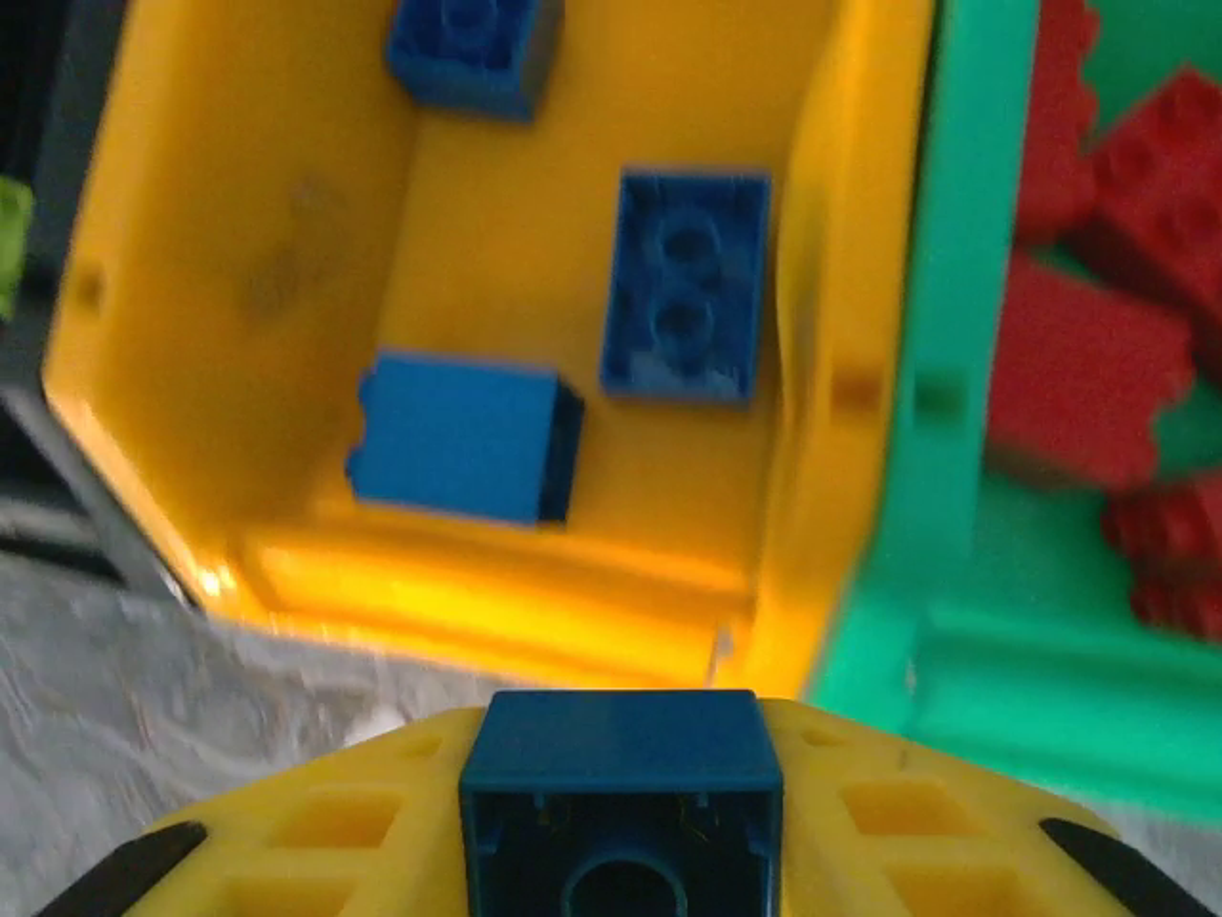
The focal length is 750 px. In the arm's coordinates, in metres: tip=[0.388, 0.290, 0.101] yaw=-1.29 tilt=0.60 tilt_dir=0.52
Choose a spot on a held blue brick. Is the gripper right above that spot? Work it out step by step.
Held blue brick: pixel (621, 774)
Where the gripper would land: (622, 741)
Error right in the image ≈ 0.004 m
Error up in the image ≈ 0.002 m
Image right, in the arm's axes = (cos(yaw), sin(yaw)) = (cos(-1.29), sin(-1.29)) = (0.277, -0.961)
Image up, in the arm's axes = (-sin(yaw), cos(yaw)) = (0.961, 0.277)
Move = error right × image right + error up × image up = 0.004 × (0.277, -0.961) + 0.002 × (0.961, 0.277) = (0.003, -0.003) m
Target = tip + move = (0.388, 0.290) + (0.003, -0.003) = (0.391, 0.287) m
Length of the move = √(0.003² + (-0.003)²) = 0.004 m
Lined up (within 0.02 m)? 0.004 < 0.02, so yes
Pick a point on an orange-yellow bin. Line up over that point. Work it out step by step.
Orange-yellow bin: pixel (478, 583)
Where the gripper would land: (622, 741)
Error right in the image ≈ -0.031 m
Error up in the image ≈ 0.018 m
Image right, in the arm's axes = (cos(yaw), sin(yaw)) = (cos(-1.29), sin(-1.29)) = (0.277, -0.961)
Image up, in the arm's axes = (-sin(yaw), cos(yaw)) = (0.961, 0.277)
Move = error right × image right + error up × image up = -0.031 × (0.277, -0.961) + 0.018 × (0.961, 0.277) = (0.009, 0.035) m
Target = tip + move = (0.388, 0.290) + (0.009, 0.035) = (0.397, 0.325) m
Length of the move = √(0.009² + 0.035²) = 0.036 m
Lined up already (within 0.02 m)? 0.036 ≥ 0.02, so no
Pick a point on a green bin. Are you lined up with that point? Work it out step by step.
Green bin: pixel (974, 631)
Where the gripper would land: (622, 741)
Error right in the image ≈ 0.054 m
Error up in the image ≈ 0.008 m
Image right, in the arm's axes = (cos(yaw), sin(yaw)) = (cos(-1.29), sin(-1.29)) = (0.277, -0.961)
Image up, in the arm's axes = (-sin(yaw), cos(yaw)) = (0.961, 0.277)
Move = error right × image right + error up × image up = 0.054 × (0.277, -0.961) + 0.008 × (0.961, 0.277) = (0.023, -0.050) m
Target = tip + move = (0.388, 0.290) + (0.023, -0.050) = (0.411, 0.240) m
Length of the move = √(0.023² + (-0.050)²) = 0.055 m
Lined up (within 0.02 m)? 0.055 ≥ 0.02, so no
